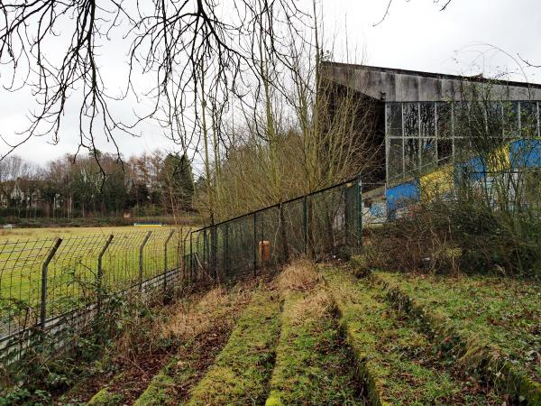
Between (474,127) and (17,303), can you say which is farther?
(474,127)

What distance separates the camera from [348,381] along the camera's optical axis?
3275mm

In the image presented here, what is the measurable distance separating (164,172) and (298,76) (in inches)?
329

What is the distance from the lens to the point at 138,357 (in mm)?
5516

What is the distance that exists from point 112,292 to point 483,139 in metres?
6.35

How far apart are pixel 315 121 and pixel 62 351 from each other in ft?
24.1

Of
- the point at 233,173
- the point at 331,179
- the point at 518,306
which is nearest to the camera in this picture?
the point at 518,306

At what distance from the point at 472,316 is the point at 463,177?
3289 millimetres

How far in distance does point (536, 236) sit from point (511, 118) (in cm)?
197

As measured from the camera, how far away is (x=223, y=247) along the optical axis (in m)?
11.8

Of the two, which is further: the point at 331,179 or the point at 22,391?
the point at 331,179

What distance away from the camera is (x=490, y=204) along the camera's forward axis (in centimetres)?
619

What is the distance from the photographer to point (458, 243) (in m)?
6.24

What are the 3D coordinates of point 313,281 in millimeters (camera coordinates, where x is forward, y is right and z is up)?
(7051, 755, -1391)

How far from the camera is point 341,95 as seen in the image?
10969 mm

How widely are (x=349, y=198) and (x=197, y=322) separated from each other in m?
4.44

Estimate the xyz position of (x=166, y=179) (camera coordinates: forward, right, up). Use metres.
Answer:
(11.47, -2.99, 0.66)

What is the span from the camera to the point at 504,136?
6.16 metres

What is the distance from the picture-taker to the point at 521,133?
20.0 ft

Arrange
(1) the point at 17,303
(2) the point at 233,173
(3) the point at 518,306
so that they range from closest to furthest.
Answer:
(3) the point at 518,306 < (1) the point at 17,303 < (2) the point at 233,173

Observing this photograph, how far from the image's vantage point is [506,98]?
669 centimetres

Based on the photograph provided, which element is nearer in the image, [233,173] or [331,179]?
[331,179]

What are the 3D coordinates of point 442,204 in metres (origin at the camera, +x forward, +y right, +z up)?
(6.53, 2.81, -0.02)
